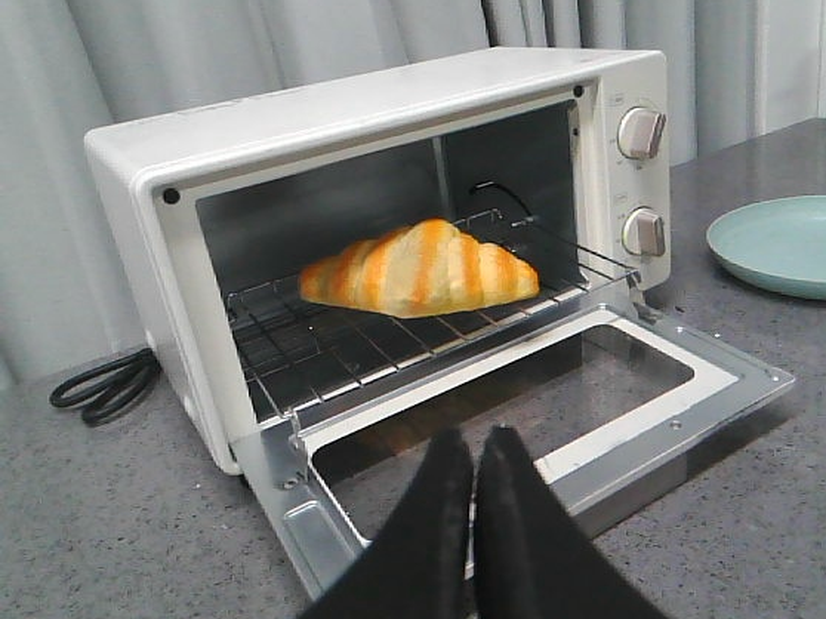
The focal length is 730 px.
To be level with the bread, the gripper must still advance 31.0 centimeters.
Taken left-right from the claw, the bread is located 2.2 centimeters to the left.
